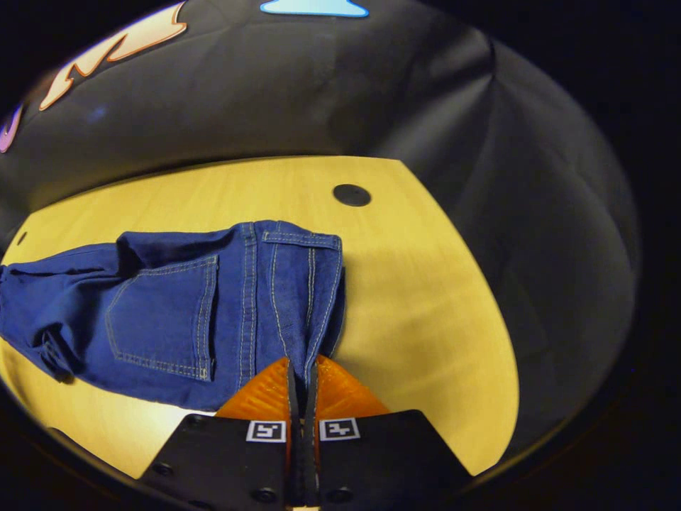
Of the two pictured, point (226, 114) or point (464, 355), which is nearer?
point (464, 355)

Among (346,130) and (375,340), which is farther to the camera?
(346,130)

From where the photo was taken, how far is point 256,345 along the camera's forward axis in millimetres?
149

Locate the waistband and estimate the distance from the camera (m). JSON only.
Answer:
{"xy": [303, 299], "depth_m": 0.171}

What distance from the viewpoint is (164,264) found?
0.181 meters

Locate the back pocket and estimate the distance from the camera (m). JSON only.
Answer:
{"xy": [164, 316], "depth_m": 0.145}

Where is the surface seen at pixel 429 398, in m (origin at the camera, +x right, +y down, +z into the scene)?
(0.093, 0.151, 0.169)

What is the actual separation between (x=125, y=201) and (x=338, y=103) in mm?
450

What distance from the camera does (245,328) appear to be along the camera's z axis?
0.157 m

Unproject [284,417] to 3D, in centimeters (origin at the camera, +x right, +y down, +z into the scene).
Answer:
(-1.9, 7.6, 7.0)

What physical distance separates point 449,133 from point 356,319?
51.2 centimetres

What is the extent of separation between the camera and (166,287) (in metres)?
0.166

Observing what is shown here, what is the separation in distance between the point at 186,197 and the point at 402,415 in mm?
403

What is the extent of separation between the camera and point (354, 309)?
22.1cm

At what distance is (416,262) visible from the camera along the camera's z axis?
0.285 metres

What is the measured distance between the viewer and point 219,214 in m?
0.288

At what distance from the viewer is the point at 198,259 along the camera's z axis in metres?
0.191

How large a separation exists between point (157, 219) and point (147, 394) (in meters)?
0.280

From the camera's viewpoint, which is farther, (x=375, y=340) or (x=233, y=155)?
(x=233, y=155)
